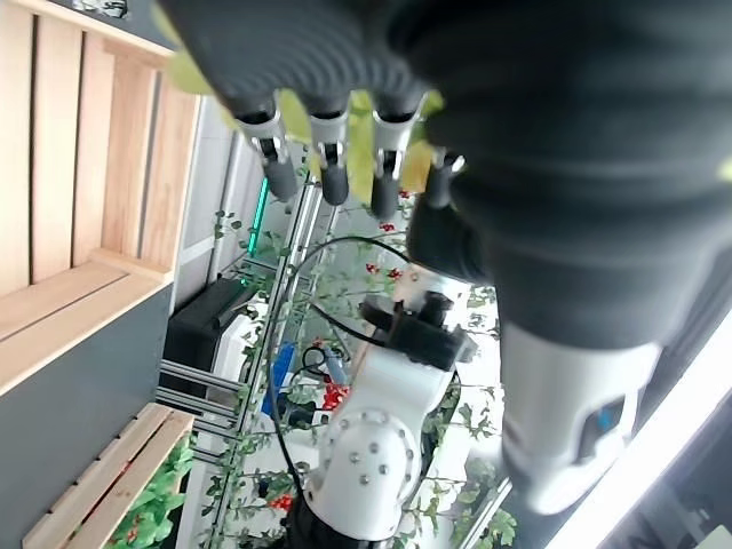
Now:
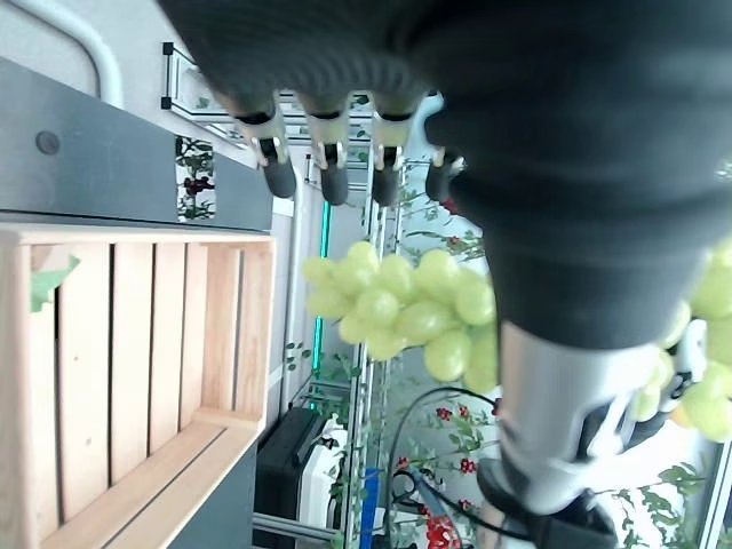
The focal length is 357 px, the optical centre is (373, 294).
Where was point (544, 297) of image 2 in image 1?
on the gripper
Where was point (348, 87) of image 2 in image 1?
on the gripper
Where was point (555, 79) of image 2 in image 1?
on the gripper
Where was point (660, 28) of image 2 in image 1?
on the gripper
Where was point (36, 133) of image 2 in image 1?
out of view
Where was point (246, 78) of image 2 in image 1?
on the gripper
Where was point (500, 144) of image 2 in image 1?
on the gripper
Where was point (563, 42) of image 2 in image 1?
on the gripper
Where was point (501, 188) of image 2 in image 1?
on the gripper
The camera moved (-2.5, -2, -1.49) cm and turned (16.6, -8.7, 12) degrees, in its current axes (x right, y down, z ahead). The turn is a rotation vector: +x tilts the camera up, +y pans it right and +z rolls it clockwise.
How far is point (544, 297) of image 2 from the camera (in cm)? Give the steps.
In image 1: it moves with the camera, so can't triangulate
Depth by eye ≈ 7.6 cm
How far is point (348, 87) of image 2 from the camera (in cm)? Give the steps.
In image 1: it moves with the camera, so can't triangulate
Depth by eye ≈ 9.0 cm
